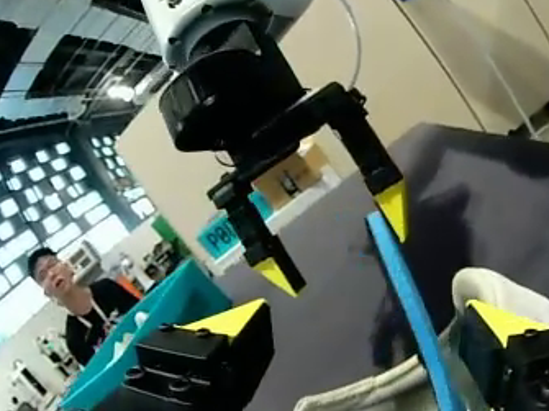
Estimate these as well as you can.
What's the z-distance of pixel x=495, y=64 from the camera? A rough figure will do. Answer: approx. 1.74m
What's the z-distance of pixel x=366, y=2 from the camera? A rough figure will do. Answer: approx. 1.74m
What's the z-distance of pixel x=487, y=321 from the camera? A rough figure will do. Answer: approx. 0.08m
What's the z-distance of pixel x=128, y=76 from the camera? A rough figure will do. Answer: approx. 6.75m
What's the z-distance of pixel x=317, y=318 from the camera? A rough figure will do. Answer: approx. 0.45m
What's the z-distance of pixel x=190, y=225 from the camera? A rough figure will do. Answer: approx. 2.69m
